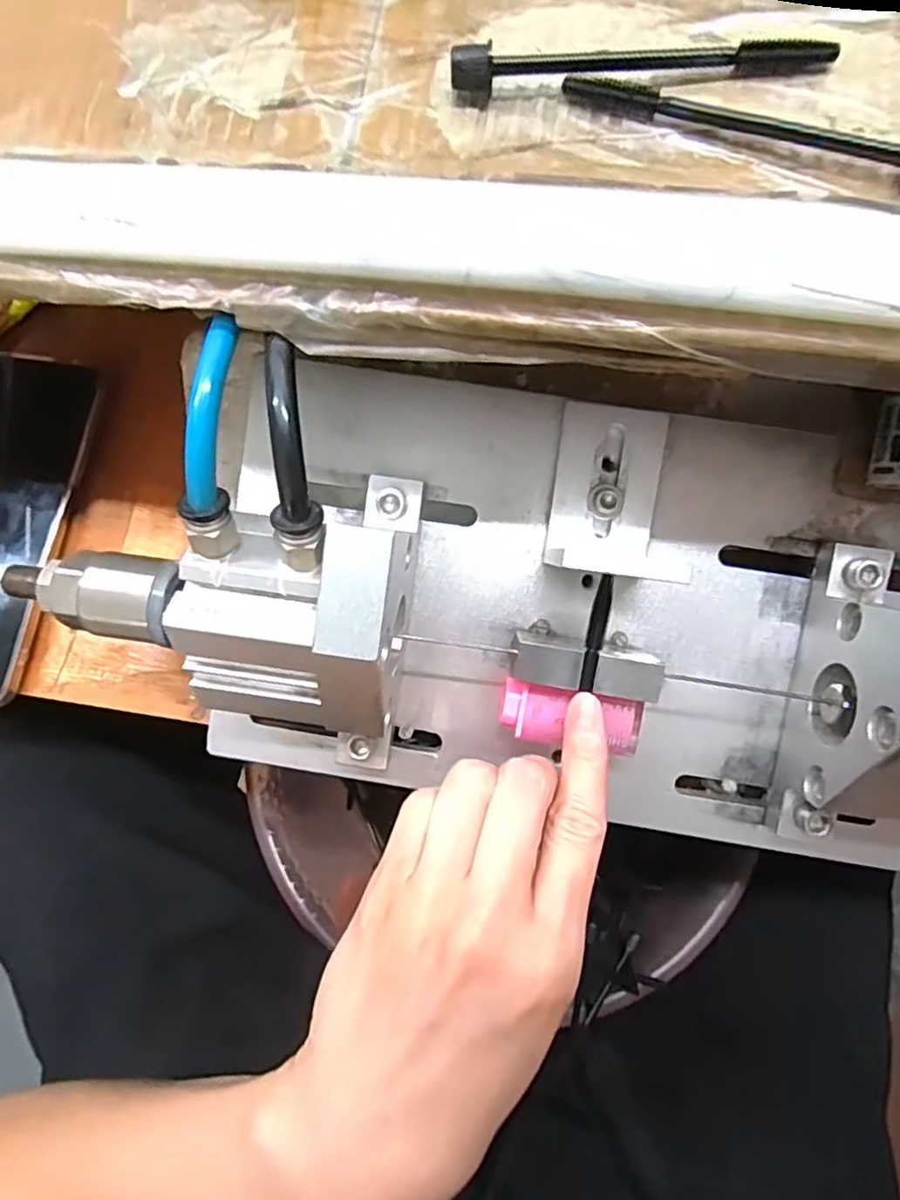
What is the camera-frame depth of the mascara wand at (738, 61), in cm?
17.5
